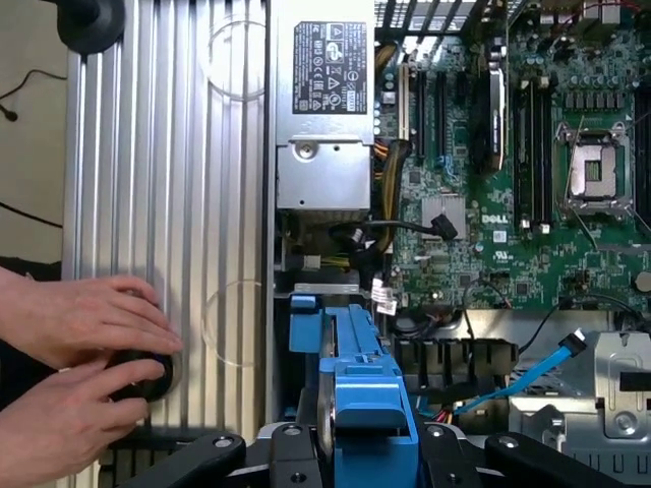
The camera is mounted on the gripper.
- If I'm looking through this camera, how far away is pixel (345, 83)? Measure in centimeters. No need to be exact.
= 27
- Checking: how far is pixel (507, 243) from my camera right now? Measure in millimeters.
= 413
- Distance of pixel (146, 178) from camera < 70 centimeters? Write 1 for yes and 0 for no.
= 1
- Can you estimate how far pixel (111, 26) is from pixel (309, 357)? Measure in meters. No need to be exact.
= 0.43
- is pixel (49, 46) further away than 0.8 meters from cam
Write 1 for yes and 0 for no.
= 1
